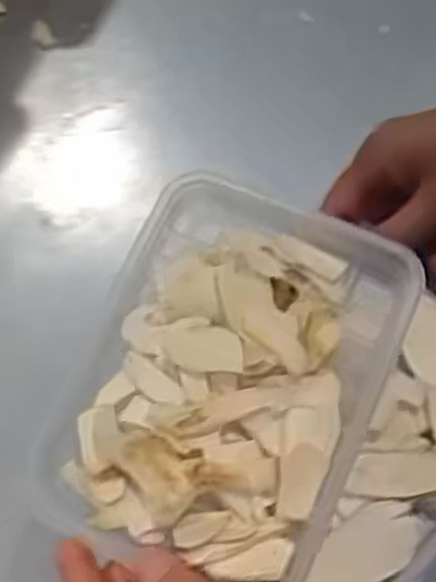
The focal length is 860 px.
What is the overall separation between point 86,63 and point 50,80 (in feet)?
0.091

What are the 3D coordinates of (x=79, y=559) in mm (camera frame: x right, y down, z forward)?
(-60, 116, 370)

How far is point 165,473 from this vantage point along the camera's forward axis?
15.15 inches

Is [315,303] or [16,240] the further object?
[16,240]

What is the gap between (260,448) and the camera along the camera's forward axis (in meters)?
0.391

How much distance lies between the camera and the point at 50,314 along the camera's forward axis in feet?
1.722

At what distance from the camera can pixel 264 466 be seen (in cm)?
38.4

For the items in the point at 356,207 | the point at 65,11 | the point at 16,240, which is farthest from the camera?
the point at 65,11

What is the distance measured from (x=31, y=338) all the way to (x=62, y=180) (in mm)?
109

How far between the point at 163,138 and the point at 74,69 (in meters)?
0.082

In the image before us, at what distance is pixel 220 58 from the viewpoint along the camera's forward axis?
1.926ft

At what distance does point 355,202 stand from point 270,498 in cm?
18.0

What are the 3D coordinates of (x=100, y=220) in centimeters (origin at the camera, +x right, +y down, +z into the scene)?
(-7.5, -4.5, 55.1)

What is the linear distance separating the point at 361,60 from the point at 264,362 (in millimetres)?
282

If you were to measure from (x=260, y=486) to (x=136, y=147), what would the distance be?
0.883 ft

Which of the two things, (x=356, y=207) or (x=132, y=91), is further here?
(x=132, y=91)

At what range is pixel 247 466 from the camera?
0.385 m

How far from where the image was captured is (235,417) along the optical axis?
0.392 meters

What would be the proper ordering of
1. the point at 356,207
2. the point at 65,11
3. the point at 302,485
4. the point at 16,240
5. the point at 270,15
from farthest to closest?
the point at 65,11
the point at 270,15
the point at 16,240
the point at 356,207
the point at 302,485

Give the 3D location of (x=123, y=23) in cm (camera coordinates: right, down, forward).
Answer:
(-6.7, -18.8, 61.0)

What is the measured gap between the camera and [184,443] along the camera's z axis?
391 millimetres

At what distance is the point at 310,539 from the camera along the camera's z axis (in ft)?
1.236
